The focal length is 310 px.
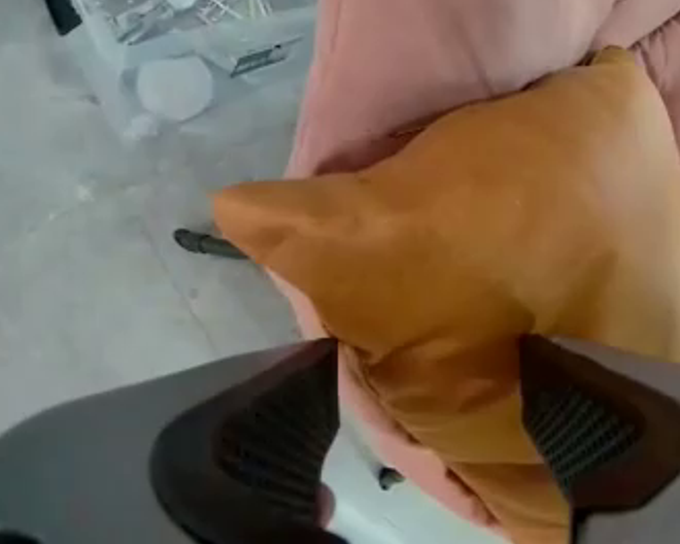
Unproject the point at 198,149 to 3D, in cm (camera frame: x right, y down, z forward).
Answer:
(-29.6, -23.1, 60.2)

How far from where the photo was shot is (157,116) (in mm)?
572

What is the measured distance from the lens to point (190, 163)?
592mm

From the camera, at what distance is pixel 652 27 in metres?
0.226

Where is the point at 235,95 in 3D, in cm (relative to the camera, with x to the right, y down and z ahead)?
(-25.6, -38.0, 64.2)

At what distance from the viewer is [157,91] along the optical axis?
57.3 cm

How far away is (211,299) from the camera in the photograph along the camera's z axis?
0.573 meters

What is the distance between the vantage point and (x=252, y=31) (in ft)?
2.224

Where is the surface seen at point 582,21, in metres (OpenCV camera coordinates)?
(0.225, -0.239, 0.172)

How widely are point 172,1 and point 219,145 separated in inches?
17.03

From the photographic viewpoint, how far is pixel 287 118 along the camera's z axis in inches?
26.78

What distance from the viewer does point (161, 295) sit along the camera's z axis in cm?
54.6

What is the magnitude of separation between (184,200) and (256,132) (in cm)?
21.2

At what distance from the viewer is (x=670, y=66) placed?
0.241 meters
